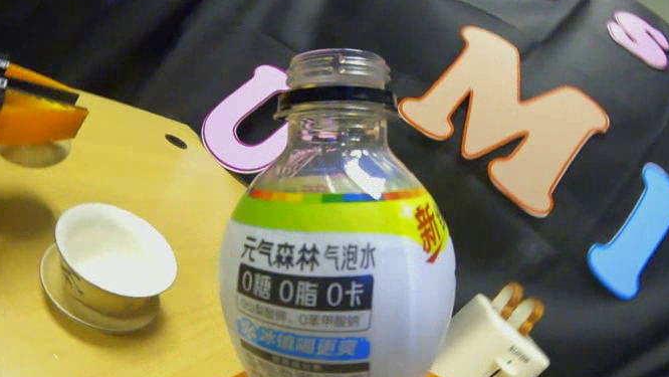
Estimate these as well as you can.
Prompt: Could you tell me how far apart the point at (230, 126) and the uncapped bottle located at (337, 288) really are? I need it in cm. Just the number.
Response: 81.9

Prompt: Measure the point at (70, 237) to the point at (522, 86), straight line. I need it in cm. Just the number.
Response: 78.1

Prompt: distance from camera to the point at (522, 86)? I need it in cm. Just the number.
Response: 58.1

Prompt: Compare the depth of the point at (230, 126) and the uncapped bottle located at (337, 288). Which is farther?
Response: point at (230, 126)

